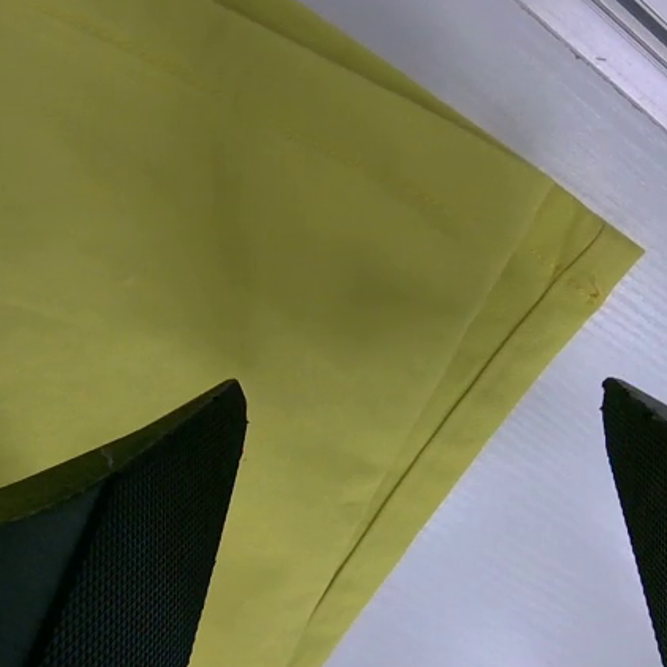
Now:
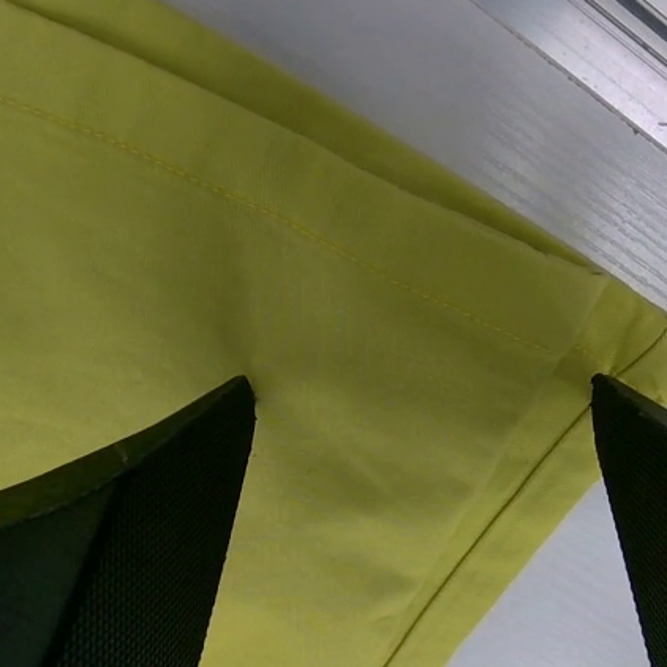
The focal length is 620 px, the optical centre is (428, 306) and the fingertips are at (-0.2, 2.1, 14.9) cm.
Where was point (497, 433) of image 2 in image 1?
[453, 324]
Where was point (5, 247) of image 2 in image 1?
[9, 136]
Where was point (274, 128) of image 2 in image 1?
[264, 32]
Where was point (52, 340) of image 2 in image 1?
[53, 228]
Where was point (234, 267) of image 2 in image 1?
[227, 162]
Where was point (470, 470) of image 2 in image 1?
[430, 361]
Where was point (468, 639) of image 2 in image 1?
[426, 527]
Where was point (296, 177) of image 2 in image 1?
[282, 79]
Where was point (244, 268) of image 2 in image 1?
[235, 163]
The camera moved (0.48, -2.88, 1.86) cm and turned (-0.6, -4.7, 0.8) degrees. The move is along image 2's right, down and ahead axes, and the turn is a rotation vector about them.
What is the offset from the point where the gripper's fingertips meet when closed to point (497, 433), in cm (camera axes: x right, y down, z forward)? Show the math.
Match in image 1: (453, 324)
Lens distortion: small
Without the rotation = (453, 324) rotated by (0.6, 4.7, -0.8) degrees = (504, 317)
Parallax in y = 317 - 433 = -116 px
Pixels from centre = 317 - 306 = 11 px
Depth = (focal length · move down - pixels from centre · move ahead) / parallax = (620 · (-2.88) - 11 · 1.86) / (-116) = (-1785.6 - 20.46) / (-116) = -1806.06 / (-116) = 15.6 cm
Right of the camera = (x - centre x) · depth / focal length = (497 - 428) · 15.6 / 620 = 1.7 cm
Down from the camera = (y - centre y) · depth / focal length = (433 - 306) · 15.6 / 620 = 3.2 cm
From the fingertips = (right, down, depth) - fingertips = (1.7, 3.2, 15.6) - (-0.2, 2.1, 14.9) = (1.9, 1.1, 0.7) cm
Between the fingers? maybe
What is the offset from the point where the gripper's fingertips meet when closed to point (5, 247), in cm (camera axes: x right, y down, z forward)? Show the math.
Match in image 1: (9, 136)
Lens distortion: small
Without the rotation = (9, 136) rotated by (0.6, 4.7, -0.8) degrees = (76, 143)
Parallax in y = 143 - 247 = -104 px
Pixels from centre = 143 - 306 = -163 px
Depth = (focal length · move down - pixels from centre · move ahead) / parallax = (620 · (-2.88) - (-163) · 1.86) / (-104) = (-1785.6 - (-303.18)) / (-104) = -1482.42 / (-104) = 14.3 cm
Right of the camera = (x - centre x) · depth / focal length = (5 - 428) · 14.3 / 620 = -9.8 cm
Down from the camera = (y - centre y) · depth / focal length = (247 - 306) · 14.3 / 620 = -1.4 cm
From the fingertips = (right, down, depth) - fingertips = (-9.8, -1.4, 14.3) - (-0.2, 2.1, 14.9) = (-9.6, -3.5, -0.6) cm
Between the fingers? no
